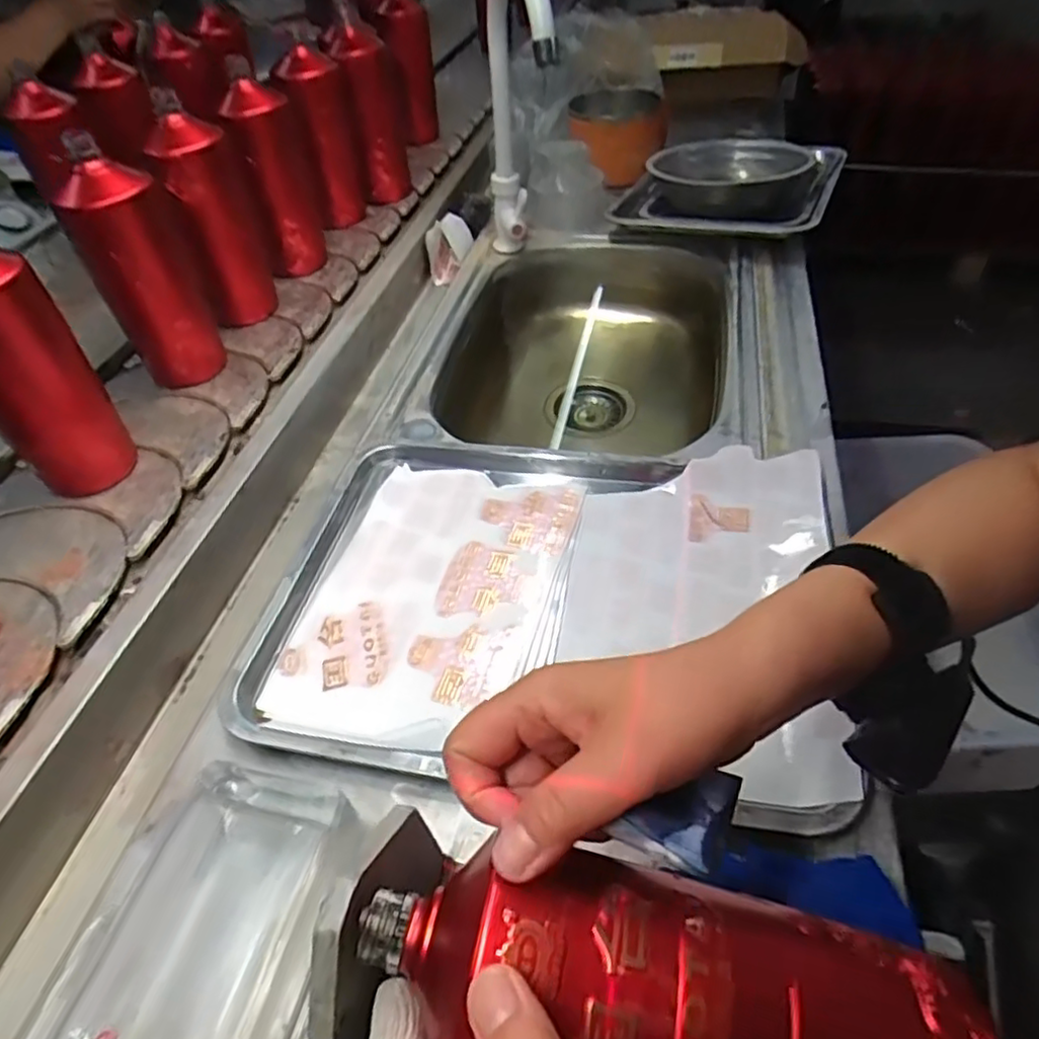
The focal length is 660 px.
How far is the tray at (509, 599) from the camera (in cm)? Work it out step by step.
Endpoints: (221, 712), (846, 720)
True size ≈ 44.8 cm
Apparent size = √((846 − 221)² + (720 − 712)²) = 625 px
Distance = focal length × true size / apparent size = 660 × 44.8 / 625 = 47.3 cm
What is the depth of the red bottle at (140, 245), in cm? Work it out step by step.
Endpoints: (68, 132), (209, 381)
True size ≈ 26.5 cm
Apparent size = √((209 − 68)² + (381 − 132)²) = 286 px
Distance = focal length × true size / apparent size = 660 × 26.5 / 286 = 61.2 cm
